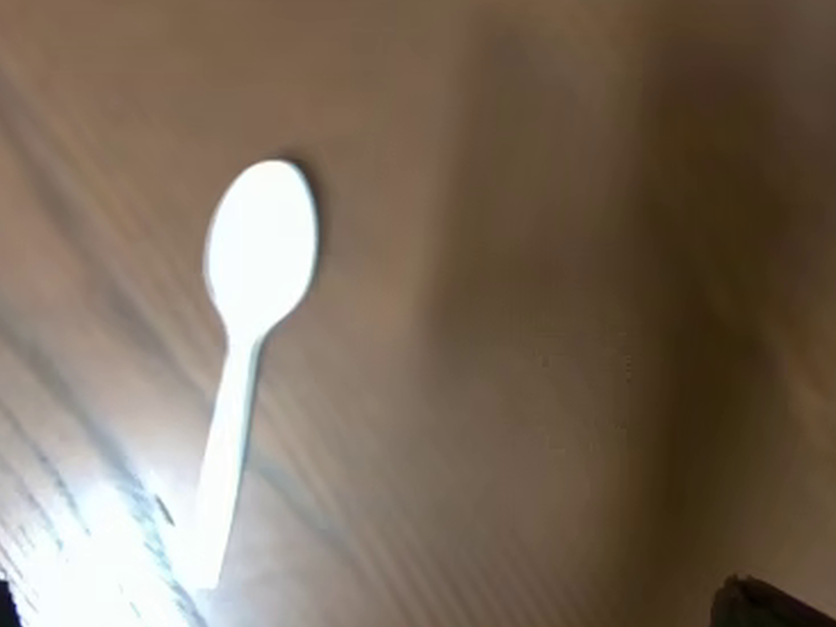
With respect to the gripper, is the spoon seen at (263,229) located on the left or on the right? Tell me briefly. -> Left, as far as I can tell.
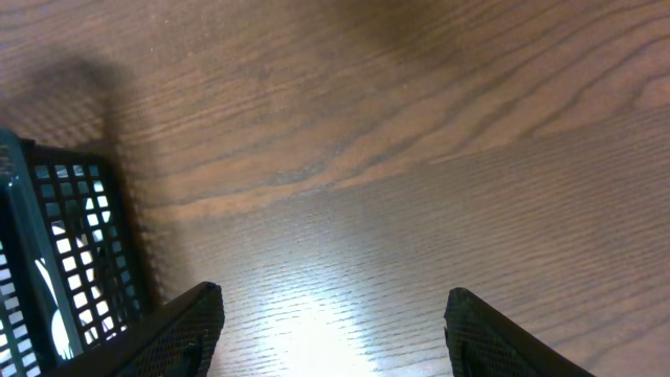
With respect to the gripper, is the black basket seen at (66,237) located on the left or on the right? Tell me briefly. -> Left, as far as I can tell.
